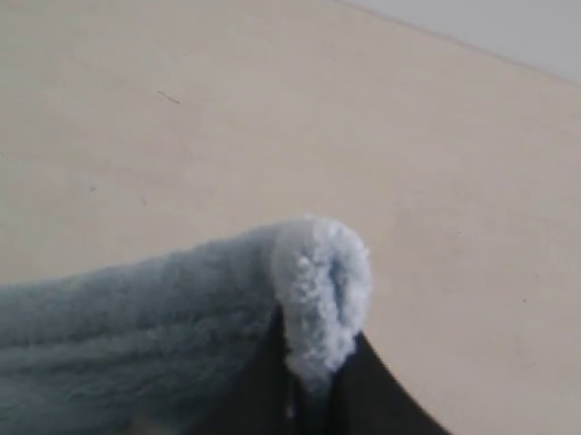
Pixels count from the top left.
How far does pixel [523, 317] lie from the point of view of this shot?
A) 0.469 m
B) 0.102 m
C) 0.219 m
A
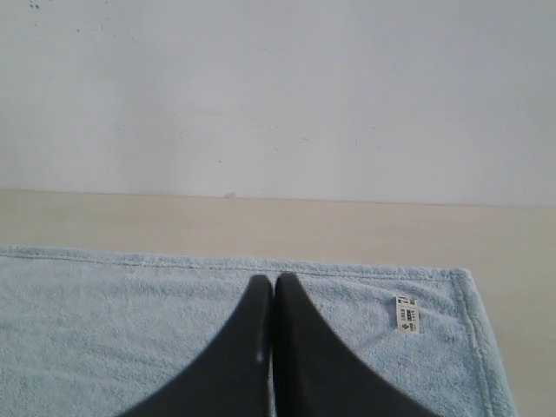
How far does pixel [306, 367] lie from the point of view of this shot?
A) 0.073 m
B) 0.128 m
A
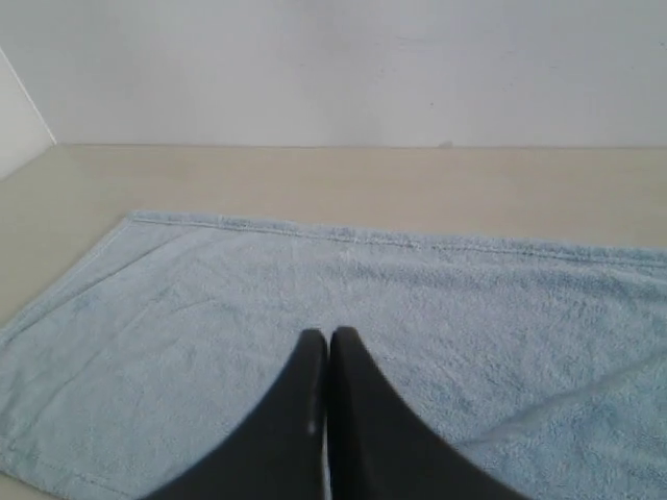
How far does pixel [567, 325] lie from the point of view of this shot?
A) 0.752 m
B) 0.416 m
B
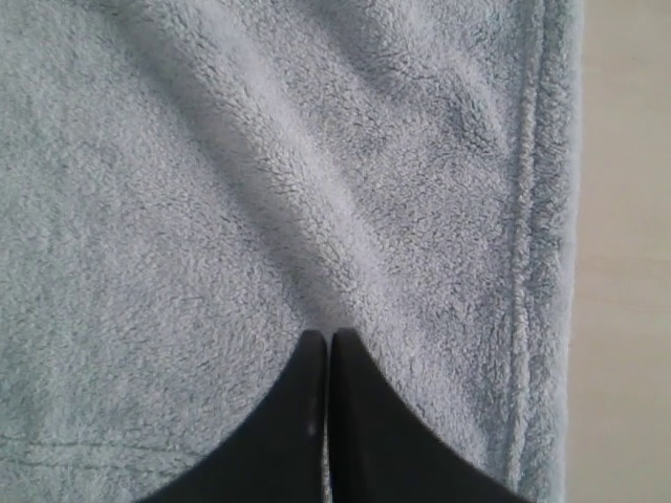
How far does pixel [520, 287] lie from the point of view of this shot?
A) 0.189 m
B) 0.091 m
A
